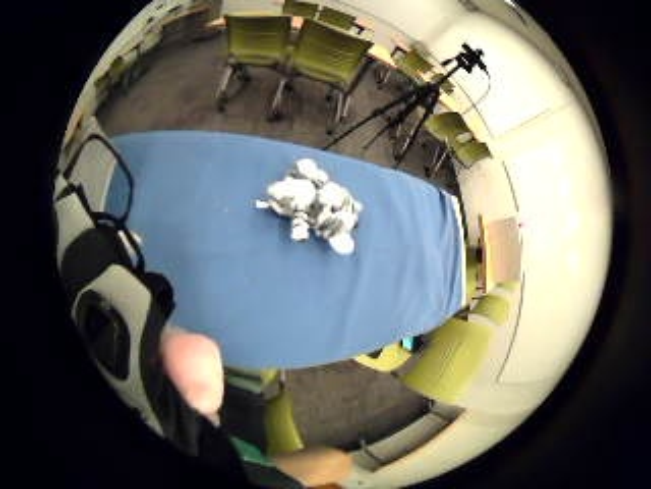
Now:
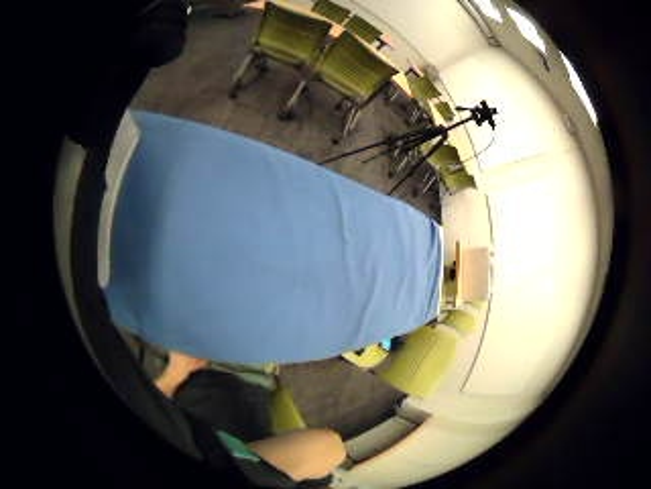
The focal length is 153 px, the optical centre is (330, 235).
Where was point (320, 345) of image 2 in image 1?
[288, 349]
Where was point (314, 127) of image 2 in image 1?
[306, 123]
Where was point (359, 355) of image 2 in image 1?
[374, 358]
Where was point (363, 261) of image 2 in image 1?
hidden
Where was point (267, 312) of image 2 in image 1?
[217, 305]
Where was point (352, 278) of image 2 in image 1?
[325, 264]
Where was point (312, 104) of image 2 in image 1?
[301, 102]
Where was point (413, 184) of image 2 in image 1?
[424, 163]
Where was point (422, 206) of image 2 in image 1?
[438, 186]
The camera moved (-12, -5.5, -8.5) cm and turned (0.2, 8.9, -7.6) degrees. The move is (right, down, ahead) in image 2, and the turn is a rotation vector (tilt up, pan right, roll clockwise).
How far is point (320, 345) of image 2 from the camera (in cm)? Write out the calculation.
Match in image 1: (288, 349)
Lens distortion: too large to triangulate
Depth by eye ~ 31.0 cm
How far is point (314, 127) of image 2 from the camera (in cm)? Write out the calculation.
Match in image 1: (306, 123)
Lens distortion: too large to triangulate
Depth by eye ~ 120.7 cm
